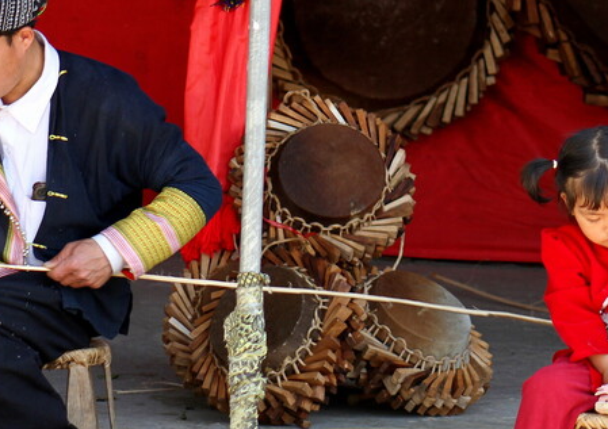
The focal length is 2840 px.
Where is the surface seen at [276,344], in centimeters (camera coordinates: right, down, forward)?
(-8, 38, 825)

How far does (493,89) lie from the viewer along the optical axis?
13.0 metres

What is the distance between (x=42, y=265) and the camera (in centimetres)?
686

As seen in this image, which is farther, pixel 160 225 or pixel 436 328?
pixel 436 328

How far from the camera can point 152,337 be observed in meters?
10.9

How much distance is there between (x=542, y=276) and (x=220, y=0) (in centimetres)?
465

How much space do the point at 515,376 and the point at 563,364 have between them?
374 cm

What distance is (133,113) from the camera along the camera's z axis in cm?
703

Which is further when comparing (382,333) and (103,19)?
(103,19)

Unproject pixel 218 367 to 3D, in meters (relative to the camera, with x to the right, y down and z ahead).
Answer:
(-0.25, 0.45, 8.40)

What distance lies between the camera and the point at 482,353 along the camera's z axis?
879cm

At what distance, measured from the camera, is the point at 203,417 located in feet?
28.0

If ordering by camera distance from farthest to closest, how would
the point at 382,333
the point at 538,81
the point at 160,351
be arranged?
the point at 538,81
the point at 160,351
the point at 382,333

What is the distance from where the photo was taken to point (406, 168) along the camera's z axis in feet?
28.6

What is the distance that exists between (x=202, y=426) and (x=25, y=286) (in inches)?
64.6

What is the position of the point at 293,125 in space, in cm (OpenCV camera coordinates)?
(-3, -27, 870)

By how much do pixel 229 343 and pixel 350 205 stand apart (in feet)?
8.80

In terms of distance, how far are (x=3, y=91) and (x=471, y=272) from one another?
21.0 feet

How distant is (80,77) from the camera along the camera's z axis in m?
7.08

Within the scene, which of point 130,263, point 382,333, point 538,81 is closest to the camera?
point 130,263

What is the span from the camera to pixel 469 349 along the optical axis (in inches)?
344

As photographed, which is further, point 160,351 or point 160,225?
point 160,351

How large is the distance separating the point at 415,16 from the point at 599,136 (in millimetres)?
6994
